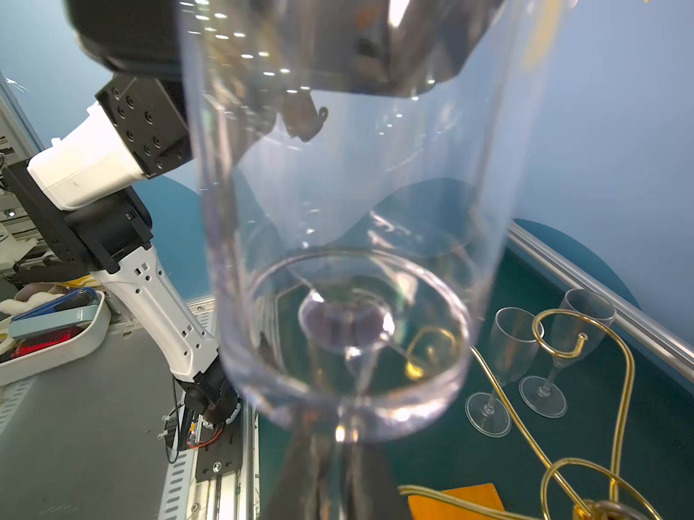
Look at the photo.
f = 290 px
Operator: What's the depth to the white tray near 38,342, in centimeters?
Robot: 61.5
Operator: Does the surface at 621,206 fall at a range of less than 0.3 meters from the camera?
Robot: Nope.
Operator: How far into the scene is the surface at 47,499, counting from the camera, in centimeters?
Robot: 45.6
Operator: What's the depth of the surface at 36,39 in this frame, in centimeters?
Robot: 41.7
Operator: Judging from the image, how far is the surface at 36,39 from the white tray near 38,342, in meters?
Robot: 0.573
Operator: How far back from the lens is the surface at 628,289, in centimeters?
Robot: 60.2
